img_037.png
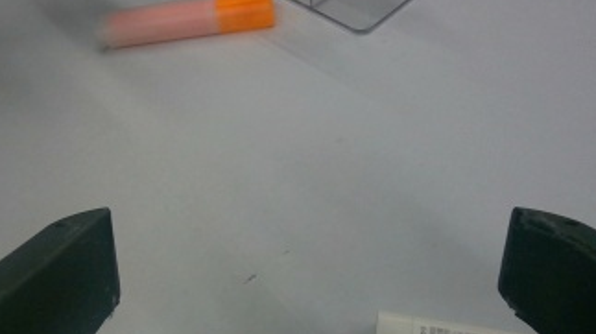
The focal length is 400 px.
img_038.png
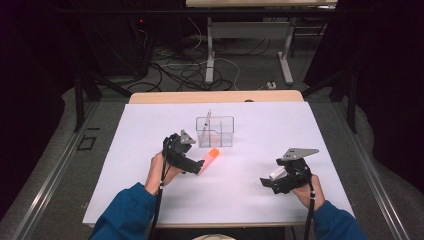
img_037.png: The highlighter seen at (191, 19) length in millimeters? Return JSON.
{"answer_mm": 113}
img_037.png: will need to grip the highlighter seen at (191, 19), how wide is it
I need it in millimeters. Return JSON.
{"answer_mm": 22}
